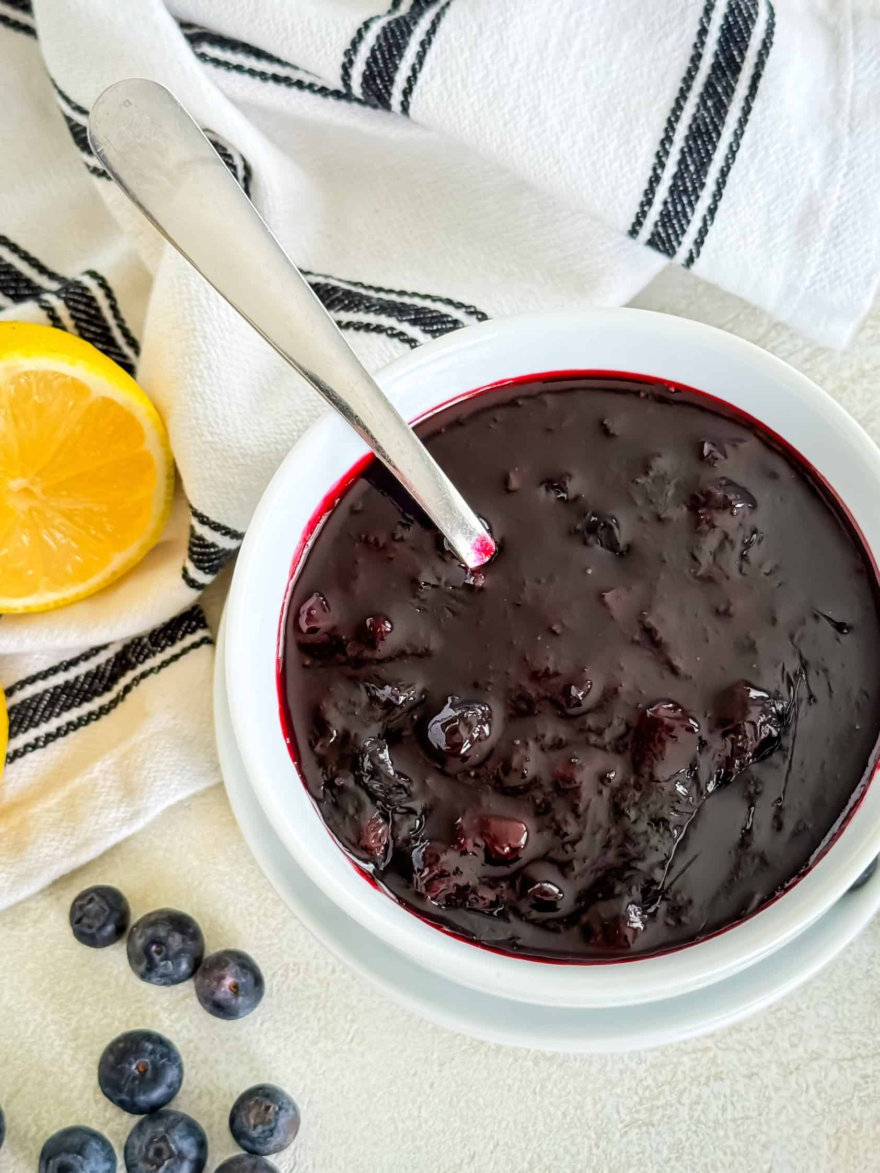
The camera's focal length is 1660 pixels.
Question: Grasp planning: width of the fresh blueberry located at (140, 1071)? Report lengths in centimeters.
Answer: ~1.6 cm

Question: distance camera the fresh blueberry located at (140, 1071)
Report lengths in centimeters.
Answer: ~32.7 cm

